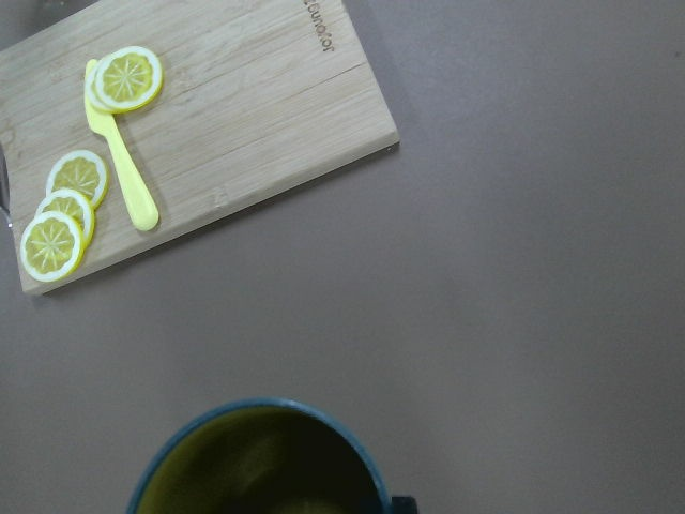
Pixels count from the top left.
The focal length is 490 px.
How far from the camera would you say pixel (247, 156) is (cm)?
Depth: 38.2 cm.

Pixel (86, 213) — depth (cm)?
I'd say 39.4 cm.

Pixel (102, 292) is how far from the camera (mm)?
Around 407 mm.

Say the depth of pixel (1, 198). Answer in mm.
The camera is 447 mm from pixel (1, 198).

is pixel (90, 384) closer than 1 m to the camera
Yes

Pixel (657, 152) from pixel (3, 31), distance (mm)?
That's roughly 592 mm.

